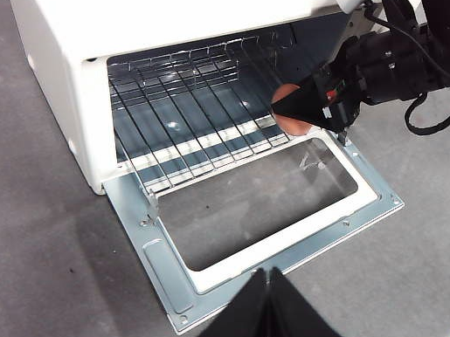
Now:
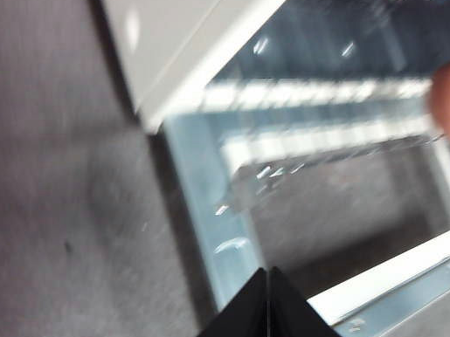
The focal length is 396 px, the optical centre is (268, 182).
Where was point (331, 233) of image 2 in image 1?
[256, 226]
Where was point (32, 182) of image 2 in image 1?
[47, 241]
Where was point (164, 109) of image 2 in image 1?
[96, 180]
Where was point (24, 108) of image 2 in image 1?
[37, 205]
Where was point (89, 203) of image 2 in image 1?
[80, 245]
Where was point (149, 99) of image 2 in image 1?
[88, 177]
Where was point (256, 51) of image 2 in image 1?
[171, 128]
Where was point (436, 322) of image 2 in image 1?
[368, 270]
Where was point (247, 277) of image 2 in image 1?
[168, 258]
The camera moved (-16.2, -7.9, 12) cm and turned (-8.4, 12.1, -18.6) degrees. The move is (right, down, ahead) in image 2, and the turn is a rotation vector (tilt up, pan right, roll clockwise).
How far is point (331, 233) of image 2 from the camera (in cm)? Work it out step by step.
Same point in image 1: (256, 226)
Lens distortion: small
Without the rotation = (256, 226) rotated by (8.4, -12.1, 18.6) degrees = (168, 149)
Disparity in x = 168 - 331 = -163 px
Pixels from centre = 168 - 268 = -100 px
Depth = (focal length * move right - pixels from centre * move ahead) / disparity = (396 * (-16.2) - (-100) * 12) / (-163) = (-6415.2 - (-1200)) / (-163) = -5215.2 / (-163) = 32.0 cm
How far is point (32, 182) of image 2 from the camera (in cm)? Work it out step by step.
Same point in image 1: (47, 241)
Lens distortion: small
Without the rotation = (47, 241) rotated by (8.4, -12.1, 18.6) degrees = (-78, 88)
Disparity in x = -78 - 32 = -110 px
Pixels from centre = -78 - 268 = -346 px
Depth = (focal length * move right - pixels from centre * move ahead) / disparity = (396 * (-16.2) - (-346) * 12) / (-110) = (-6415.2 - (-4152)) / (-110) = -2263.2 / (-110) = 20.6 cm
